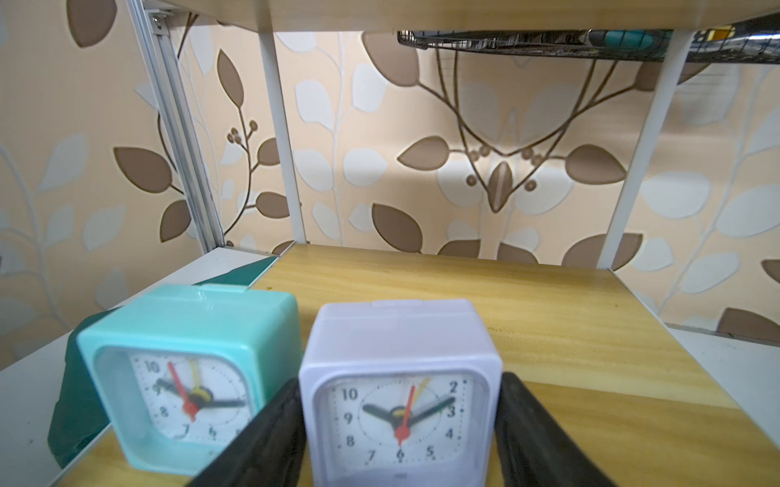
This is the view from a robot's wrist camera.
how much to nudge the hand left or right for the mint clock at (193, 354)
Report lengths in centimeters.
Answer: left: 6.4 cm
